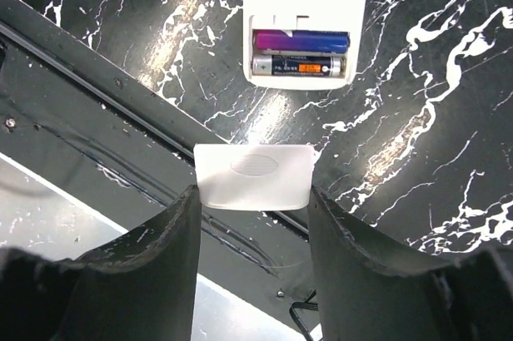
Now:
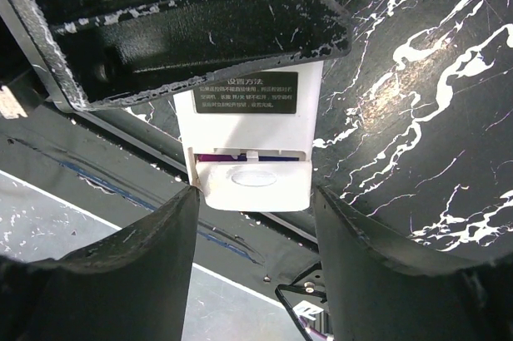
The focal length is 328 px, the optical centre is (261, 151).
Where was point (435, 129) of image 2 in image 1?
[448, 109]
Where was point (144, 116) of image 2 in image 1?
[174, 99]
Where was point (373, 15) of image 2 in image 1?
[388, 0]
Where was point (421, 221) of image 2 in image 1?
[441, 215]
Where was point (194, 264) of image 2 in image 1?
[201, 277]
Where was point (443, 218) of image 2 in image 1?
[462, 210]
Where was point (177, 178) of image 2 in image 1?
hidden
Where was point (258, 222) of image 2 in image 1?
[275, 221]
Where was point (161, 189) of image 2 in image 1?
[178, 182]
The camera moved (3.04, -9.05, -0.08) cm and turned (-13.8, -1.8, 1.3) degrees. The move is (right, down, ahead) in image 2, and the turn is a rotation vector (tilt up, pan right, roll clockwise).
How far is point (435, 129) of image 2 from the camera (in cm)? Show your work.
In image 1: (448, 109)
Lens distortion: small
Without the rotation = (448, 109) rotated by (13.8, 1.8, -1.3) degrees = (473, 18)
Shift in y = 18 − 129 = -111 px
Pixels from centre = 18 − 151 = -133 px
Depth = (focal length × move down − pixels from centre × move ahead) ÷ shift = (328 × (-9.05) − (-133) × (-0.08)) ÷ (-111) = (-2968.4 − 10.64) ÷ (-111) = -2979.04 ÷ (-111) = 26.8 cm
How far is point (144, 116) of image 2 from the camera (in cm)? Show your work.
In image 1: (174, 99)
Lens distortion: small
Without the rotation = (174, 99) rotated by (13.8, 1.8, -1.3) degrees = (177, 16)
Shift in y = 16 − 116 = -100 px
Pixels from centre = 16 − 151 = -135 px
Depth = (focal length × move down − pixels from centre × move ahead) ÷ shift = (328 × (-9.05) − (-135) × (-0.08)) ÷ (-100) = (-2968.4 − 10.8) ÷ (-100) = -2979.2 ÷ (-100) = 29.8 cm
